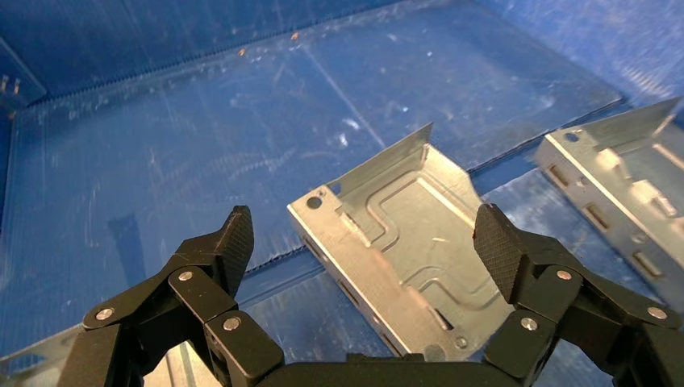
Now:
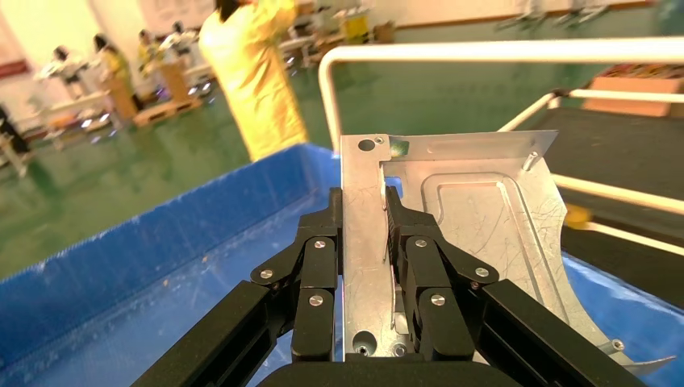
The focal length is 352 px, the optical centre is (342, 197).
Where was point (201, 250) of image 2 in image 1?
[291, 23]
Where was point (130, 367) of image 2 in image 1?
[191, 132]
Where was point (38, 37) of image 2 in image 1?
out of view
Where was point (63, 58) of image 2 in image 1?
out of view
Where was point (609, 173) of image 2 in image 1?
out of view
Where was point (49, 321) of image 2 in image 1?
[98, 55]
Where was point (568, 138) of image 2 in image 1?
out of view
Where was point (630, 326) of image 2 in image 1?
out of view
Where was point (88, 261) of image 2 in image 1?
out of view
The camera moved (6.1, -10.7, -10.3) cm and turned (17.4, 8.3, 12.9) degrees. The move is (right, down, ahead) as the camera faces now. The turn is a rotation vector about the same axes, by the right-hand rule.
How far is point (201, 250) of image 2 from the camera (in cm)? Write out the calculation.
Match in image 1: (291, 23)
Lens distortion: small
With the camera's turn undone = (291, 23) rotated by (-17.4, -8.3, -12.9) degrees = (220, 157)
Shift in y = 157 - 250 = -93 px
Pixels from centre = 157 - 197 = -40 px
Depth = (focal length × move down - pixels from centre × move ahead) / shift = (352 × (-10.7) - (-40) × (-10.3)) / (-93) = (-3766.4 - 412) / (-93) = -4178.4 / (-93) = 44.9 cm
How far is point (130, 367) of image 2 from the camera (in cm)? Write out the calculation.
Match in image 1: (191, 132)
Lens distortion: small
With the camera's turn undone = (191, 132) rotated by (-17.4, -8.3, -12.9) degrees = (126, 283)
Shift in y = 283 - 367 = -84 px
Pixels from centre = 283 - 197 = 86 px
Depth = (focal length × move down - pixels from centre × move ahead) / shift = (352 × (-10.7) - 86 × (-10.3)) / (-84) = (-3766.4 - (-885.8)) / (-84) = -2880.6 / (-84) = 34.3 cm
